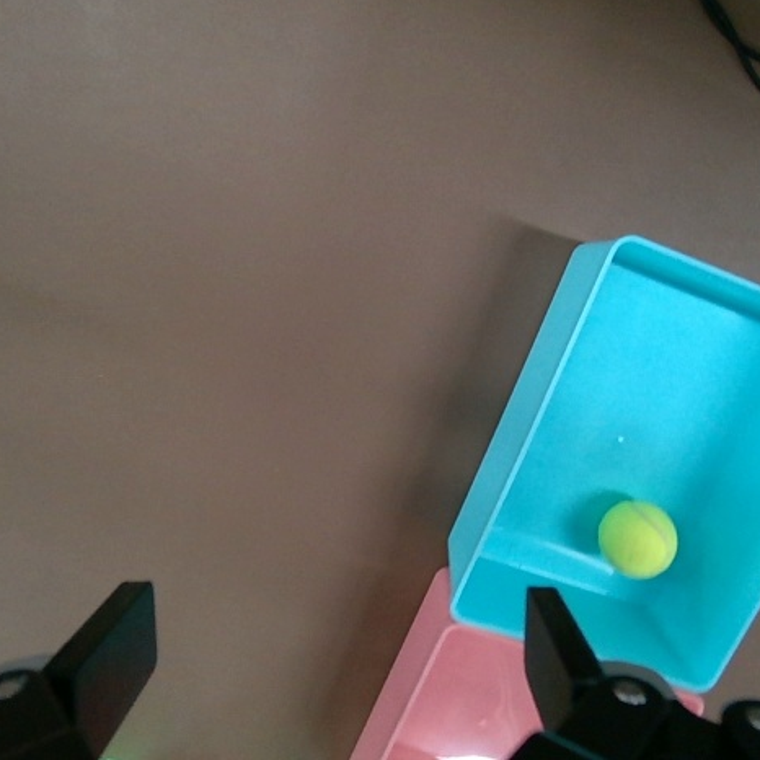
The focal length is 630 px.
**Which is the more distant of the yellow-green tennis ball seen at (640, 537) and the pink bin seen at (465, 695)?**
The pink bin is the more distant one.

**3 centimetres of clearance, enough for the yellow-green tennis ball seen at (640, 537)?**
no

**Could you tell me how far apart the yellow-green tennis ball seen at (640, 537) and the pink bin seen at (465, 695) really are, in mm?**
About 236 millimetres, straight-line.

